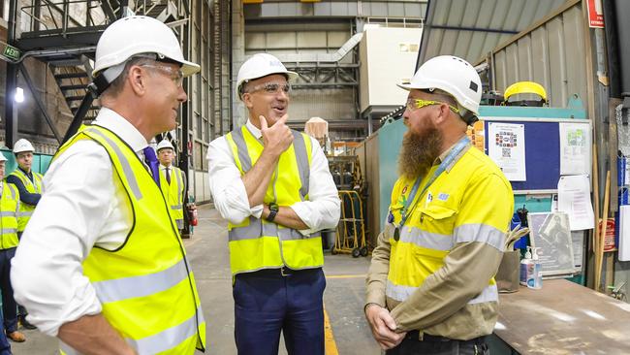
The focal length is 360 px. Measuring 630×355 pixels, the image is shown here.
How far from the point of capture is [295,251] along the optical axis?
5.91ft

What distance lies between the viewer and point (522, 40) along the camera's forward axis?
424cm

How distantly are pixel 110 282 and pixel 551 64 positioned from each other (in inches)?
172

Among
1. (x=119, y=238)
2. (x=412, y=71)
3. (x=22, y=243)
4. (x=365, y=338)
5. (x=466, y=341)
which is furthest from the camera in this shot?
(x=412, y=71)

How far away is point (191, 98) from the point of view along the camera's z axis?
1616cm

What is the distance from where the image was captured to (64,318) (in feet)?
2.84

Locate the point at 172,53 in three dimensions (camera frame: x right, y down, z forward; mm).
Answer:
(-507, -438, 1292)

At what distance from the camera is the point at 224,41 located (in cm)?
2056

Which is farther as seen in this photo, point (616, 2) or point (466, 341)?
point (616, 2)

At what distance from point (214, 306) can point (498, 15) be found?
20.9 feet

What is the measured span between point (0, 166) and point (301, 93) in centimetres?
1702

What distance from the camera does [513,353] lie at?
1.96m

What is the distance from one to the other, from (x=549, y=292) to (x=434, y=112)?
173 cm

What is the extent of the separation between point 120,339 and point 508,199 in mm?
1447

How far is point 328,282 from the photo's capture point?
18.6 ft

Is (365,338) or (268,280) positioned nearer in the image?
(268,280)

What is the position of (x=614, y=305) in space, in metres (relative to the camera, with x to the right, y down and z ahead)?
(1.83, 0.78, 2.23)

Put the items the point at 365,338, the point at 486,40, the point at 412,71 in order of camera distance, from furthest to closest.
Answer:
the point at 412,71 > the point at 486,40 > the point at 365,338

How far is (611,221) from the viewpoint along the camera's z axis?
3.13m

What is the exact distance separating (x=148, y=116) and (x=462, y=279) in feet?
4.25

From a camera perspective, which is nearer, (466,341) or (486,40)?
(466,341)

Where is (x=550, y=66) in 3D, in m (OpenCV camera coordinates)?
(2.46, -1.16, 3.82)

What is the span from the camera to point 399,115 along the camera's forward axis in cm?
562
